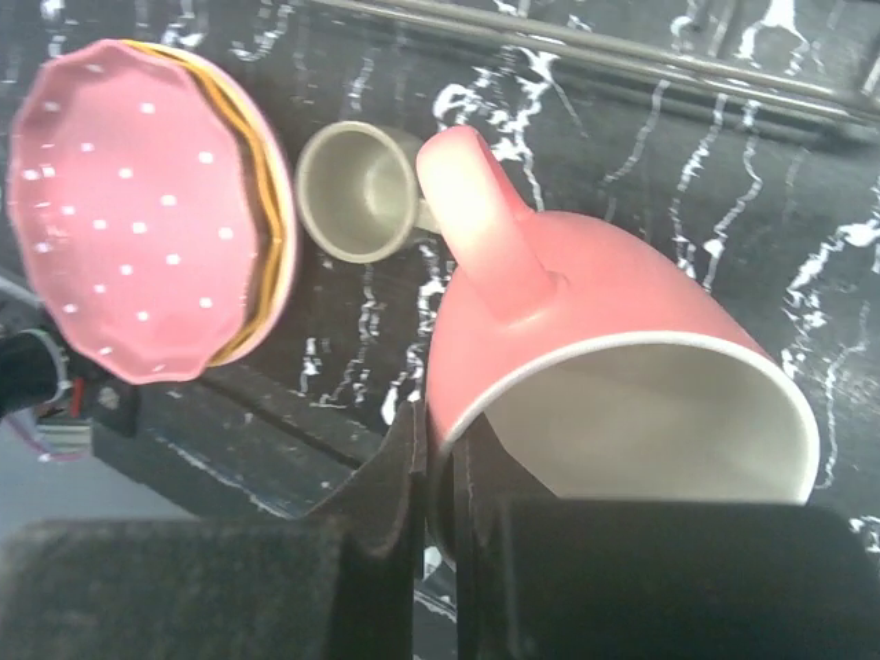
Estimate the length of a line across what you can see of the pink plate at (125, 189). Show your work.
Real size ≈ 18.2 cm
Edge pixels: (94, 44), (167, 380)
Size in the image = sqrt((167 - 94)^2 + (380 - 44)^2) = 344 px
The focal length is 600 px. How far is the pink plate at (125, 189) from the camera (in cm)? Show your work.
Depth = focal length * real size / size in the image = 600 * 18.2 / 344 = 31.7 cm
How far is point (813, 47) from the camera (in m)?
0.230
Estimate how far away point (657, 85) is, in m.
0.256
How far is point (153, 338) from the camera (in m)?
0.358
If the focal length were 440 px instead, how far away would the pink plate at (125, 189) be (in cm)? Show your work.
Depth = focal length * real size / size in the image = 440 * 18.2 / 344 = 23.3 cm
